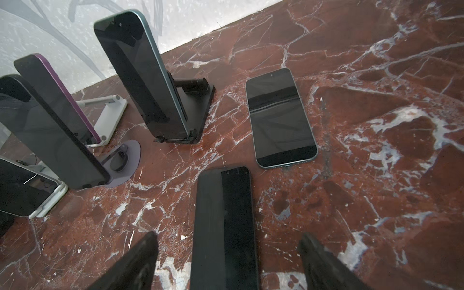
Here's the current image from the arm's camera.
Suppose the purple-edged phone at (34, 68) and the dark slab-shaped phone at (224, 264) swapped spots. In the image, which side of the dark slab-shaped phone at (224, 264) would the purple-edged phone at (34, 68) then be on: left or right?
A: left
B: right

B

To make the purple-edged phone at (34, 68) bump the dark slab-shaped phone at (224, 264) by a sideways shove, should the shove go leftward or rightward, as the camera sees it?
A: leftward
B: rightward

B

